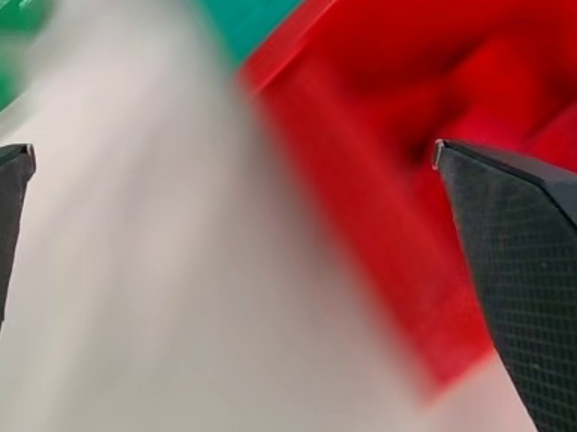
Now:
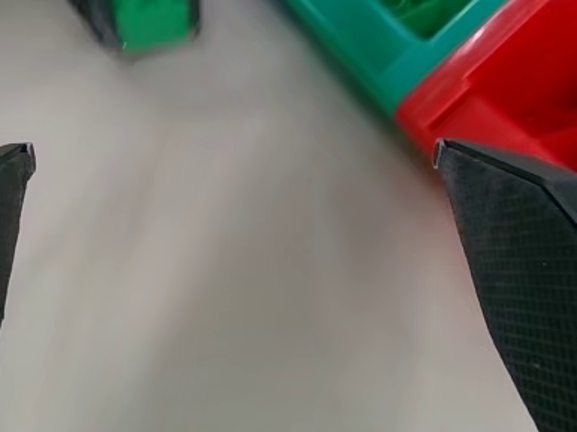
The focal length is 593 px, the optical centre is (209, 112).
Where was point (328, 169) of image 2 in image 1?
[176, 130]
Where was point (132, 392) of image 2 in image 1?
out of view
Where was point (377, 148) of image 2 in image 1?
[231, 109]
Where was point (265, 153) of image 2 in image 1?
[118, 113]
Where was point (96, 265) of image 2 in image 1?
out of view
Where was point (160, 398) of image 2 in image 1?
out of view
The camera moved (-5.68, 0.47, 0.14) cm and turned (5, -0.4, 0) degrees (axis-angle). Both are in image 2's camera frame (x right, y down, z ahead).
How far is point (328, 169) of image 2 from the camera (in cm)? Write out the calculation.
Match in image 1: (176, 130)
Lens distortion: small
With the camera's turn undone = (176, 130) rotated by (-5, 0.4, 0) degrees = (180, 182)
Disparity in x = 180 − 328 = -148 px
Pixels from centre = 180 − 209 = -29 px
Depth = (focal length × move right − pixels from centre × move ahead) ÷ disparity = (593 × (-5.68) − (-29) × 0.14) ÷ (-148) = (-3368.24 − (-4.06)) ÷ (-148) = -3364.18 ÷ (-148) = 22.7 cm
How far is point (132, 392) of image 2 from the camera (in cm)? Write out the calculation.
Match in image 1: out of view, so can't triangulate
Depth ≈ 16.0 cm
